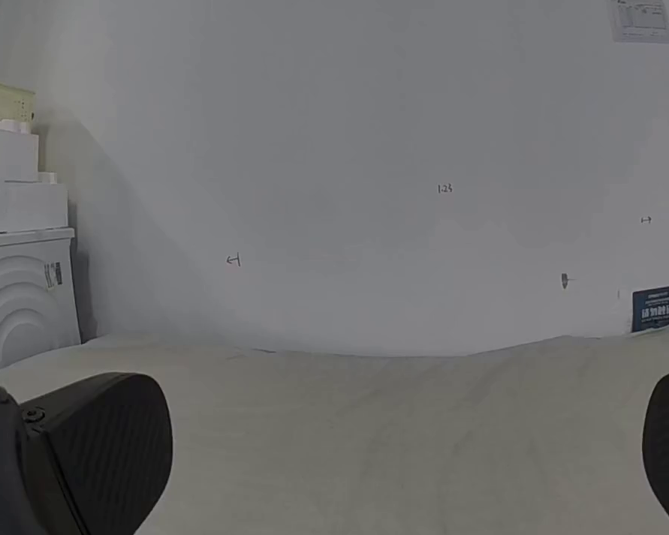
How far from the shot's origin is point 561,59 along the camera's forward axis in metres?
0.99

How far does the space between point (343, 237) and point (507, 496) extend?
837 mm

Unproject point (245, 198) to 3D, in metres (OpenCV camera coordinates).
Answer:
(-0.272, -0.202, 1.276)

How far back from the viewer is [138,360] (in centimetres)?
111.1

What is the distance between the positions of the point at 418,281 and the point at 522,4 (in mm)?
885

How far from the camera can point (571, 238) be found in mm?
1077

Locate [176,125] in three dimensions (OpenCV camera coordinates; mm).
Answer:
(-536, -439, 1300)

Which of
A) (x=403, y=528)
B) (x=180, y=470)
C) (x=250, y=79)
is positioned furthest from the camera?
(x=250, y=79)

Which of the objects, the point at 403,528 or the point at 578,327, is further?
the point at 578,327

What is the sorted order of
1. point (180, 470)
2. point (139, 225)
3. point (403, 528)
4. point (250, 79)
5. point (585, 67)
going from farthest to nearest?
1. point (139, 225)
2. point (250, 79)
3. point (585, 67)
4. point (180, 470)
5. point (403, 528)

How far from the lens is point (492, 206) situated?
1.11 metres

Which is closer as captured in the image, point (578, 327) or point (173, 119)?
point (578, 327)

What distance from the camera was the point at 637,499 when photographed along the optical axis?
437 millimetres

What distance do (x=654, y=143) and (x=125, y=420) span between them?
1.37m

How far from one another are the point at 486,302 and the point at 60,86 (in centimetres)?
176.3

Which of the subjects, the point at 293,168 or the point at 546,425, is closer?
the point at 546,425

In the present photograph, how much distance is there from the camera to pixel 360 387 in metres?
0.96

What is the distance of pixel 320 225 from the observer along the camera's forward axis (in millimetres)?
1233

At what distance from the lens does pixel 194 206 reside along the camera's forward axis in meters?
1.32

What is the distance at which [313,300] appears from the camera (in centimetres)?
127.0

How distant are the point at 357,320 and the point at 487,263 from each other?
40.6cm

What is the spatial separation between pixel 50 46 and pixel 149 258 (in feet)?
3.42

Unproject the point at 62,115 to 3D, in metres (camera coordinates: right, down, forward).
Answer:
(-1.111, -0.523, 1.425)
